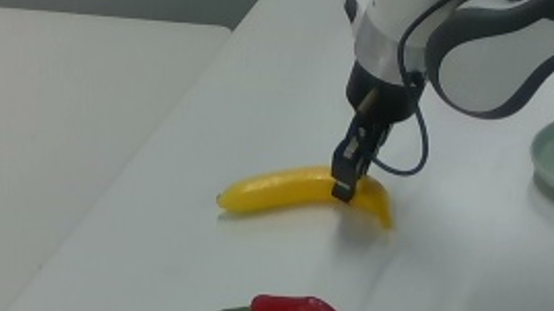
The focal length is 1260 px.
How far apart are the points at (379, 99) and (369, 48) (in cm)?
5.8
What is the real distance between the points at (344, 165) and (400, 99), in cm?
9.1
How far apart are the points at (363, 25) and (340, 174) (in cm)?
16.8
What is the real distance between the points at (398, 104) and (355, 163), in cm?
7.3
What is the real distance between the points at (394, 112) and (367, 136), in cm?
3.9
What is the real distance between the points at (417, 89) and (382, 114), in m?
0.042
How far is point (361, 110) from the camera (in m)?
1.253
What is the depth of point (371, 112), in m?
1.248
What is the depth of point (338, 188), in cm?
134.5
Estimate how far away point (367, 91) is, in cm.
123.6
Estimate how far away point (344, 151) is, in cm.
126.2
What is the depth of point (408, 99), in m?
1.236
